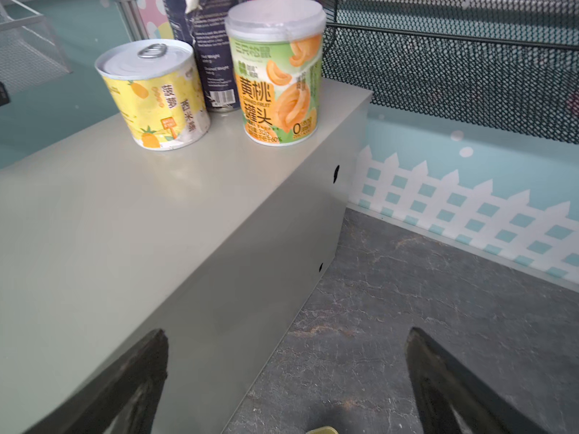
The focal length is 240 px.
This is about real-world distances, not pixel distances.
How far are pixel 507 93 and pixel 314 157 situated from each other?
21.1cm

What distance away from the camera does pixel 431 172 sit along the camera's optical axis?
52.2 cm

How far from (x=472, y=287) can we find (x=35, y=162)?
69.4cm

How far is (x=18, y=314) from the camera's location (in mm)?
131

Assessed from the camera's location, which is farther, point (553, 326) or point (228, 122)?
point (553, 326)

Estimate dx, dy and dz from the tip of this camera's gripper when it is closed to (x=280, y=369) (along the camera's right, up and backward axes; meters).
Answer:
(-0.014, -0.196, -0.328)

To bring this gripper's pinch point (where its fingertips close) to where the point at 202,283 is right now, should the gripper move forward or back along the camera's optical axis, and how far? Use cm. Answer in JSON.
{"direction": "forward", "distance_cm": 6.3}

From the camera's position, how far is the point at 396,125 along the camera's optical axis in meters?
0.492

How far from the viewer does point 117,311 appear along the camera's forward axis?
132 mm

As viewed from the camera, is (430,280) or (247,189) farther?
(430,280)

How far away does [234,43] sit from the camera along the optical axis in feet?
0.569

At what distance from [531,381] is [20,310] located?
2.114 feet

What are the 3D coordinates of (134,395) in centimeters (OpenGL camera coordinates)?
(-4.7, -5.1, -7.5)

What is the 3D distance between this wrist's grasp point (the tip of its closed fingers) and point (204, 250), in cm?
8.3

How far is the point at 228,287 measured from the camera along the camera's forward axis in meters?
0.192

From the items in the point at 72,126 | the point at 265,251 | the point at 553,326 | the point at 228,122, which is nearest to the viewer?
the point at 265,251

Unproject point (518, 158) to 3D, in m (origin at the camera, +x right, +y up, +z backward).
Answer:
(0.404, 0.098, -0.431)

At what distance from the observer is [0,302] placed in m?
0.135

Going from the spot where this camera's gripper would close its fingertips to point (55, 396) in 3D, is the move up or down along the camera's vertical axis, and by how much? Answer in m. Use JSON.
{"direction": "down", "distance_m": 0.028}

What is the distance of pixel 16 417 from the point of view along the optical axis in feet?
0.347

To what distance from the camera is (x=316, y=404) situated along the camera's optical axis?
39.5 cm

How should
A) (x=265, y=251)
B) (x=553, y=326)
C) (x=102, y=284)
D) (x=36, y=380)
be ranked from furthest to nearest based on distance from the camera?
(x=553, y=326)
(x=265, y=251)
(x=102, y=284)
(x=36, y=380)

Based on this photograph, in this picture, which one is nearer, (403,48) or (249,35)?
(249,35)

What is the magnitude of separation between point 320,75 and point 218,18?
98 millimetres

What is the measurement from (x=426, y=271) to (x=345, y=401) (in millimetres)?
295

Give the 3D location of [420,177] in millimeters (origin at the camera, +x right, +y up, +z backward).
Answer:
(290, 84, -539)

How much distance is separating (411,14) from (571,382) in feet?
1.987
